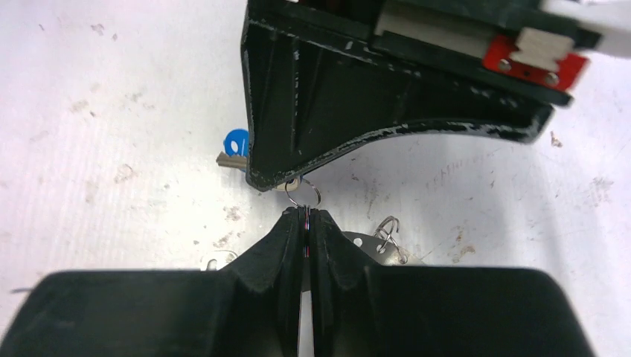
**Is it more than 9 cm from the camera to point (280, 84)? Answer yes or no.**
Yes

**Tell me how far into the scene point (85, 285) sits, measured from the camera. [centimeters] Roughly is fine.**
Approx. 3 cm

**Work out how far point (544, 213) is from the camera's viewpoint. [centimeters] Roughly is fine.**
Approx. 19 cm

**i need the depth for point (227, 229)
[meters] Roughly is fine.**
Approx. 0.19 m

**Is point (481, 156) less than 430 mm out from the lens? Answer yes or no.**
Yes

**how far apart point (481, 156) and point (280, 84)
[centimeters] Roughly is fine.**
Approx. 14 cm

